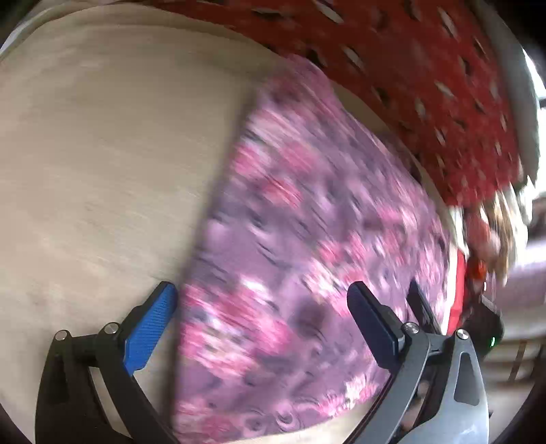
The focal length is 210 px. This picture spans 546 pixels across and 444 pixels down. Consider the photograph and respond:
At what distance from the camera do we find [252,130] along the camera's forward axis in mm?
133

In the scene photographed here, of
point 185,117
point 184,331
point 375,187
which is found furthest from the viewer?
point 375,187

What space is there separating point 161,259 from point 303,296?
89 millimetres

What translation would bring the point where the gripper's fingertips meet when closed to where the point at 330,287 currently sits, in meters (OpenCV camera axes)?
(0.047, 0.010, 0.011)

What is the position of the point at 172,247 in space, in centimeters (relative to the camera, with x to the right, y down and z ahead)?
(-5.3, 1.3, 11.3)

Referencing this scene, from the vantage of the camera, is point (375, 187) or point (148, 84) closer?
point (148, 84)

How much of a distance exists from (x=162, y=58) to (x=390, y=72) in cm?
29.3

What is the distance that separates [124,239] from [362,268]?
17.7cm

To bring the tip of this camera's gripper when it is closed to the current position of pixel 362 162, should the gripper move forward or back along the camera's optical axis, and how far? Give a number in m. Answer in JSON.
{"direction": "forward", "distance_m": 0.059}

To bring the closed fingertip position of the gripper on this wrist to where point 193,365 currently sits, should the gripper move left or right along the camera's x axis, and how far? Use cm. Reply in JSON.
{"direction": "left", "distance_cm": 3.7}

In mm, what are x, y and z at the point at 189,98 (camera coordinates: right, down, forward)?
(-55, -92, 129)

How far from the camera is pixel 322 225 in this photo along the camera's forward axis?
14.7cm

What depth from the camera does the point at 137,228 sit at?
0.10m

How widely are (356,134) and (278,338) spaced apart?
0.20 meters

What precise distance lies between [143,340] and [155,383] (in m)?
0.05

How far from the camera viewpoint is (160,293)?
0.10 metres

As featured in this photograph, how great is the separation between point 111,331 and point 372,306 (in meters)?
0.12

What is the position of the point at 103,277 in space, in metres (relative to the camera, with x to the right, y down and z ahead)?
(-0.088, 0.029, 0.089)

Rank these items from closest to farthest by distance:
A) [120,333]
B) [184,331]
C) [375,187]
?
[120,333] → [184,331] → [375,187]

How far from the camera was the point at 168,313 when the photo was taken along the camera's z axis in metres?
0.10

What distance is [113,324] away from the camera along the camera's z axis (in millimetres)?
68

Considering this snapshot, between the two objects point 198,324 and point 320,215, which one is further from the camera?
point 320,215

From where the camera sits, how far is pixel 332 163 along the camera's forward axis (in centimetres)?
16.4

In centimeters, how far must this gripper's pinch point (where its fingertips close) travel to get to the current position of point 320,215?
6.0

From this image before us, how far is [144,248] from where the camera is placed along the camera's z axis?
0.10 m

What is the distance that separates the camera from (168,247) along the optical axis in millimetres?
111
